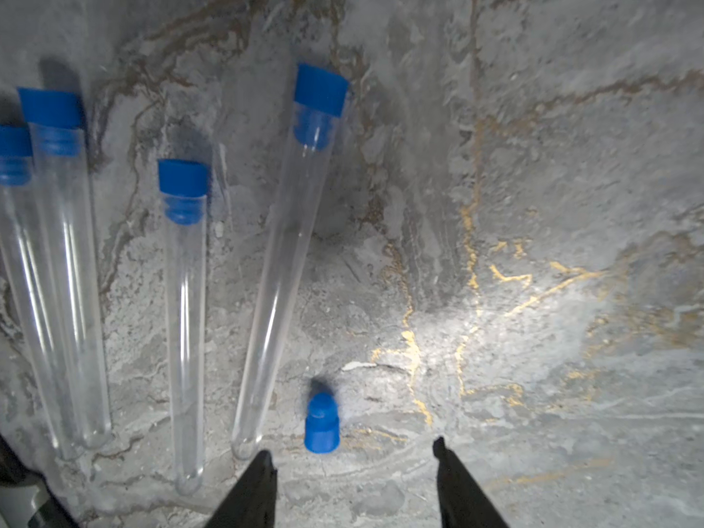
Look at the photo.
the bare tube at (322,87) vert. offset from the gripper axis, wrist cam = 4 in up
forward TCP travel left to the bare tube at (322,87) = 2 in
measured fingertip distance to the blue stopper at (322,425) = 2 in
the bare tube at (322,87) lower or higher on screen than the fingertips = higher
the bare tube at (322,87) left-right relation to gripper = left
